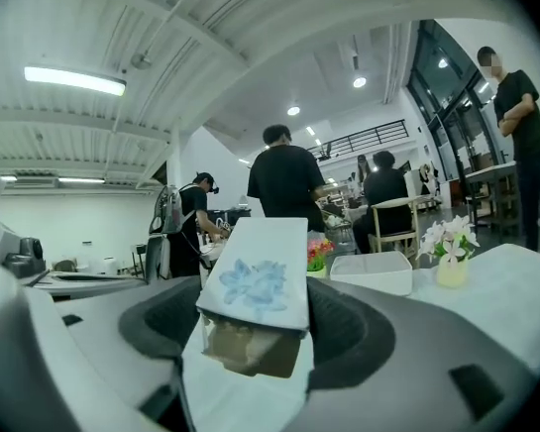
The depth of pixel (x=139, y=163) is 2782 mm.
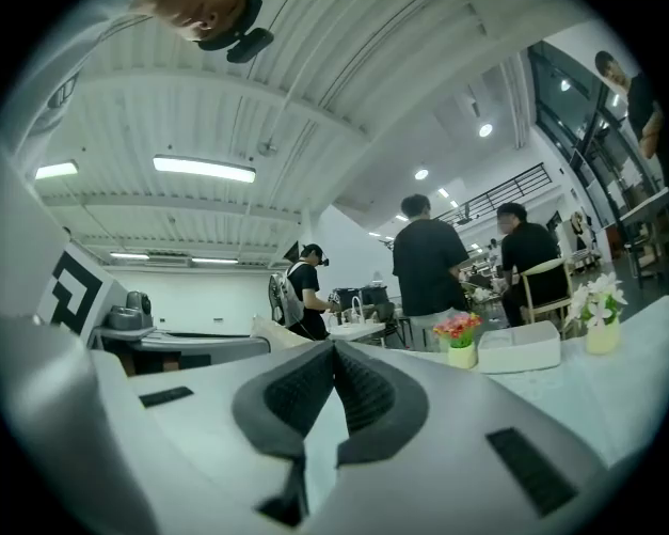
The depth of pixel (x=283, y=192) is 2356 mm.
